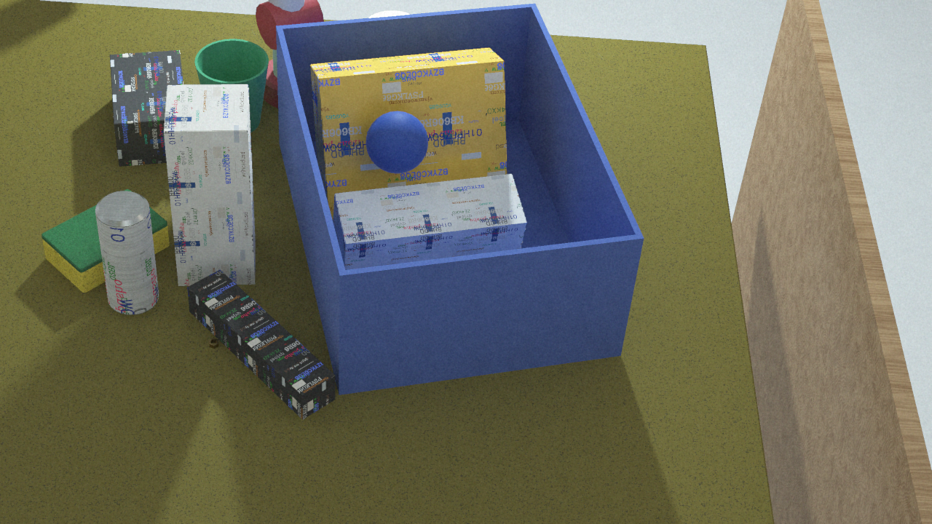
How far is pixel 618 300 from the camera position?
61.25 inches

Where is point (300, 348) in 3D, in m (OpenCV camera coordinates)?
(-0.166, 0.087, 1.545)

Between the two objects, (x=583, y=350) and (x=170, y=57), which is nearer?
(x=583, y=350)

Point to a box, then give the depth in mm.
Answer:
(421, 91), 1672 mm

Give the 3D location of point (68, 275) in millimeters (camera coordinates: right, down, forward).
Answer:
(-424, 14, 1640)

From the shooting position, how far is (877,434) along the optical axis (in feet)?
4.852

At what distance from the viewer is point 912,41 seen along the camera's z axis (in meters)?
3.309

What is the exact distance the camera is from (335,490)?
146.9 cm

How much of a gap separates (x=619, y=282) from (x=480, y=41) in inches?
15.61

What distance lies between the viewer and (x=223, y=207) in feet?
5.175

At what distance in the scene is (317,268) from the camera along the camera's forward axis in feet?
5.274

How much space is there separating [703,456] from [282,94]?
2.020ft

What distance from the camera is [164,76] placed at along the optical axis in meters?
1.805

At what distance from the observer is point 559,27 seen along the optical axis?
10.708 ft

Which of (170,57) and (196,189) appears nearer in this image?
(196,189)

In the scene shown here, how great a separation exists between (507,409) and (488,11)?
0.481 metres

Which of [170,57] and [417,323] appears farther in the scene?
[170,57]

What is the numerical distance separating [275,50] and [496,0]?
1544 mm
